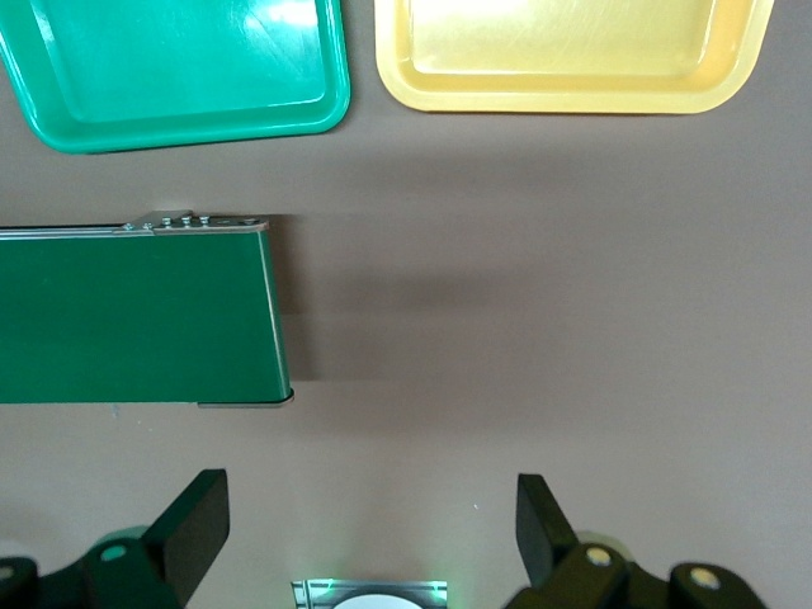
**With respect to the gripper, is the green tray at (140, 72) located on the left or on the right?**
Left, no doubt.

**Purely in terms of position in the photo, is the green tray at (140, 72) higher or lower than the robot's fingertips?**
The green tray at (140, 72) is higher in the photo.

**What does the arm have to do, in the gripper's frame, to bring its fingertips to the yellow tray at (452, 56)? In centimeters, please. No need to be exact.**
Move the gripper 5 centimeters to the right, 22 centimeters up and 23 centimeters forward.

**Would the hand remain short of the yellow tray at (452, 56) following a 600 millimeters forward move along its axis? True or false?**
false

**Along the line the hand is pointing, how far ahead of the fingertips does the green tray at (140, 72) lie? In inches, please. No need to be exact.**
Around 10 inches forward.

